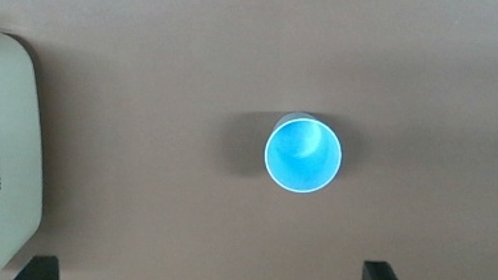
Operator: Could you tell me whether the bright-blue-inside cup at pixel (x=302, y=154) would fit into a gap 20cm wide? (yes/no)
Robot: yes
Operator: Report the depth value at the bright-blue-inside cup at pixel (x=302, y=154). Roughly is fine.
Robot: Looks like 59cm.
